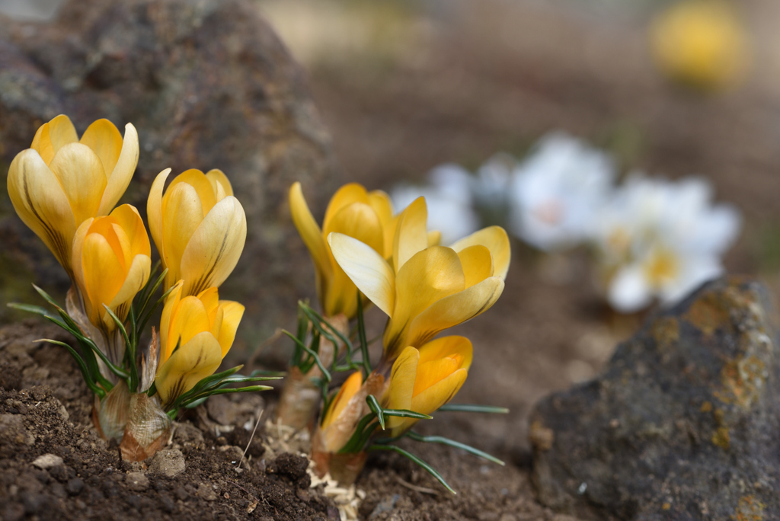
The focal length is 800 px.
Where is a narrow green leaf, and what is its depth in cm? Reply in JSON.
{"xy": [453, 445], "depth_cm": 23.0}
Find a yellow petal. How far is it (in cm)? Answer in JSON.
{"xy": [42, 204], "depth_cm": 19.3}
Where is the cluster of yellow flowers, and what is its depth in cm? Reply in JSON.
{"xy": [123, 260], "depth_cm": 19.5}
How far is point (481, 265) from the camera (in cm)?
20.2
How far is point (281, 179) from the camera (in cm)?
29.3
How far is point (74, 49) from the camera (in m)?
0.278
